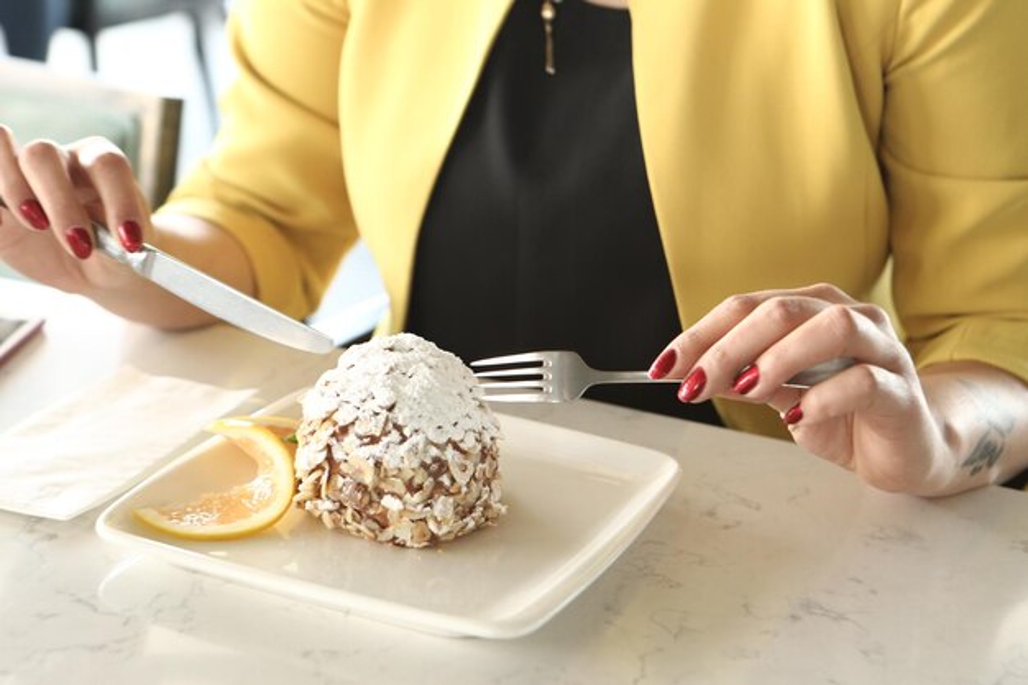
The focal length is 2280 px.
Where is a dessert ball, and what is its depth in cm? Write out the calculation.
Location: (398, 445)
Opposite edges: (334, 368), (470, 531)
Size in pixels = √((470 − 334)² + (531 − 368)²) = 212 px
Actual size ≈ 9.1 cm
Distance = focal length × actual size ÷ size in pixels = 2280 × 9.1 ÷ 212 = 97.9 cm
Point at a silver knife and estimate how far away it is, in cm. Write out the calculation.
Location: (214, 294)
Opposite edges: (94, 232), (330, 350)
Size in pixels = √((330 − 94)² + (350 − 232)²) = 264 px
Actual size ≈ 12.6 cm
Distance = focal length × actual size ÷ size in pixels = 2280 × 12.6 ÷ 264 = 108.8 cm
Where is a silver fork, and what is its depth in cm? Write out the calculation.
Location: (583, 376)
Opposite edges: (475, 376), (853, 363)
Size in pixels = √((853 − 475)² + (376 − 363)²) = 378 px
Actual size ≈ 17.6 cm
Distance = focal length × actual size ÷ size in pixels = 2280 × 17.6 ÷ 378 = 106.2 cm
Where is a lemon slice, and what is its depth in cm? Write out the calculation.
Location: (242, 496)
Opposite edges: (176, 536), (298, 422)
Size in pixels = √((298 − 176)² + (536 − 422)²) = 167 px
Actual size ≈ 7.4 cm
Distance = focal length × actual size ÷ size in pixels = 2280 × 7.4 ÷ 167 = 101.0 cm
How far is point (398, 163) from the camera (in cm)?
132.1
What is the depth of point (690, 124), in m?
1.243
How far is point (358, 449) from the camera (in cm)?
97.6
